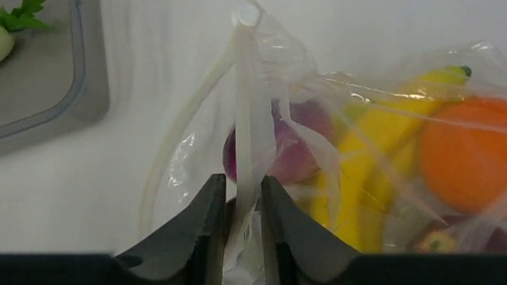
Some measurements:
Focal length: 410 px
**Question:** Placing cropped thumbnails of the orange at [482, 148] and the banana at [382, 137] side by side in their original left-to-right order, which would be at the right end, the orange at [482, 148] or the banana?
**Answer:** the orange

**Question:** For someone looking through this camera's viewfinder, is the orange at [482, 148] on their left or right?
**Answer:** right

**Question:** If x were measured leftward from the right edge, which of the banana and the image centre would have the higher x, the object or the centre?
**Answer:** the centre

